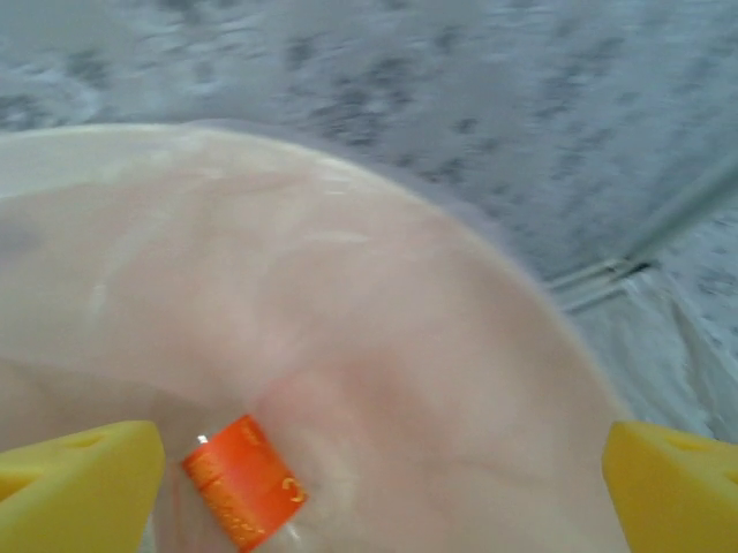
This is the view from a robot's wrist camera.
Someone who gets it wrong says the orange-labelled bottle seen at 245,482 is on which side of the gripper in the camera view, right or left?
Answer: right
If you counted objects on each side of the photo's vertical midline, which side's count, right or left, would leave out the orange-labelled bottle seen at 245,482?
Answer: right
